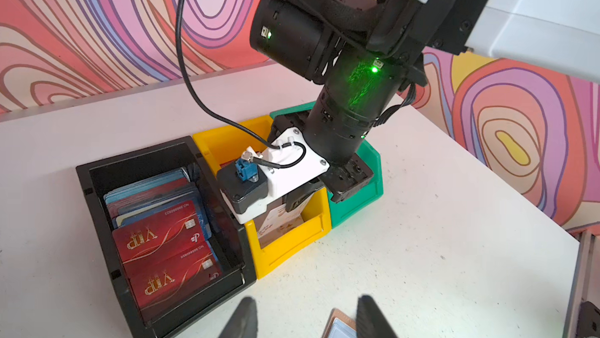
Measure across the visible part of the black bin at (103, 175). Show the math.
Physical size ~ 18.6 cm
Edges: (142, 149), (198, 318)
Size in the image = sqrt((198 - 142)**2 + (318 - 149)**2) = 178 px
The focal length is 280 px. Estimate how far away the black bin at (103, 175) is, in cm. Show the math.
Distance = focal length * physical size / size in the image = 280 * 18.6 / 178 = 29.3 cm
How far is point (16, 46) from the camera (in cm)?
38.4
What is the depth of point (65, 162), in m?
0.376
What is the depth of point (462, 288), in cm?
42.2
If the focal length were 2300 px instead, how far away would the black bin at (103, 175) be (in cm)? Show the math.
Distance = focal length * physical size / size in the image = 2300 * 18.6 / 178 = 240.3 cm
